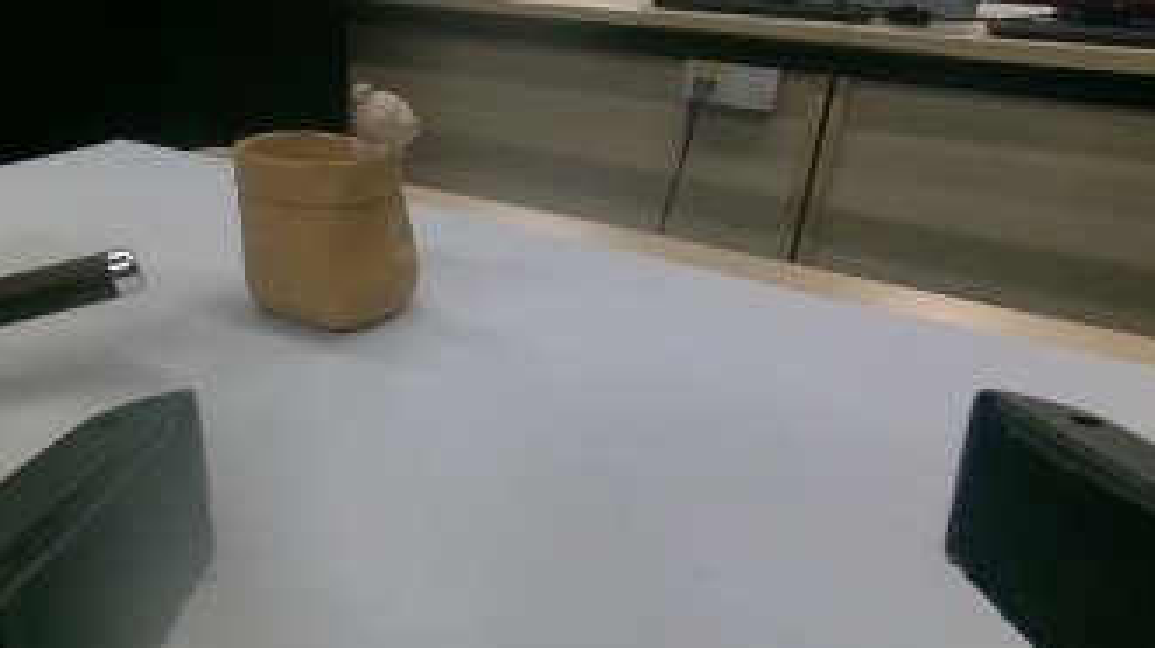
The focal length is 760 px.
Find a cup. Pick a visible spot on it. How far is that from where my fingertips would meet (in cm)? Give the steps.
Where the fingertips would meet: at (569, 422), depth ≈ 11.2 cm
Cup: at (323, 204), depth ≈ 32.7 cm
Ahead = object depth − fingertip depth = 32.7 − 11.2 = 21.5 cm
Right of the fingertips ≈ -8.9 cm
Down from the fingertips ≈ -7.8 cm
Total distance = √(ahead² + right² + down²) = √(21.5² + (-8.9)² + (-7.8)²) = 24.5 cm
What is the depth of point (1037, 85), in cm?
117.0
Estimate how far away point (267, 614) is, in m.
0.206
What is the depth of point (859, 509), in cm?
25.7
